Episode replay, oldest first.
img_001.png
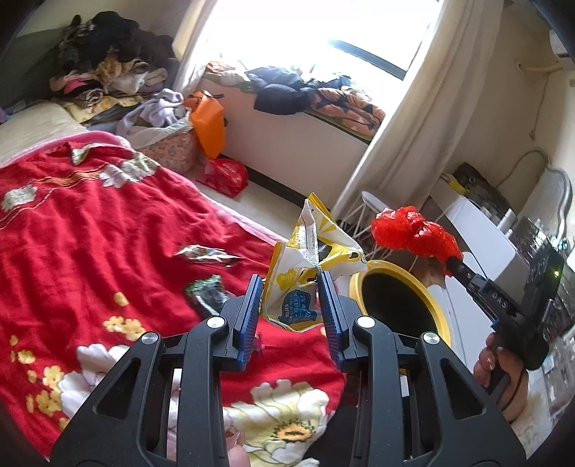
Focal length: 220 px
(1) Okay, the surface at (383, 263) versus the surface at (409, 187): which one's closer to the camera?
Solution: The surface at (383, 263)
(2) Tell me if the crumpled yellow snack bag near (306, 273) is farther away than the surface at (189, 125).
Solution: No
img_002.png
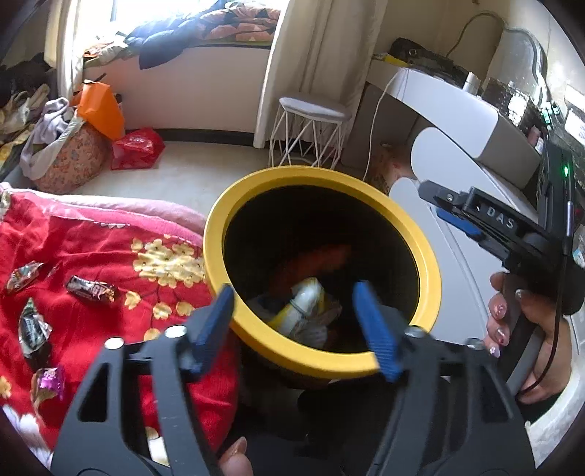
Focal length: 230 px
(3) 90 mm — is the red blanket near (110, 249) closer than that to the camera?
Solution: No
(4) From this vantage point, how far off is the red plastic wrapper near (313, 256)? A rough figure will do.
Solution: ~386 mm
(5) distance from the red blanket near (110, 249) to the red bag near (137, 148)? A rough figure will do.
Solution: ~1191 mm
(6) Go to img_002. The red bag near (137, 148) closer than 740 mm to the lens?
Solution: No
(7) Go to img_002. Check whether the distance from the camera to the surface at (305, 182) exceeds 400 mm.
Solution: No
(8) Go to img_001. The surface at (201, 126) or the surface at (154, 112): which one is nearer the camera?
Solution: The surface at (154, 112)
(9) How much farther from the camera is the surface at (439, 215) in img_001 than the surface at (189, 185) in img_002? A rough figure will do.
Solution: 157 mm
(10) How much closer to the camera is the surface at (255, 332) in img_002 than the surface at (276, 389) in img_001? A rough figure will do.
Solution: 48 mm
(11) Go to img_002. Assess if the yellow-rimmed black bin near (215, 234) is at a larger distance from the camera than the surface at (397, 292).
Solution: No
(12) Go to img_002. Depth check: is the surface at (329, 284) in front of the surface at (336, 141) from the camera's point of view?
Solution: Yes
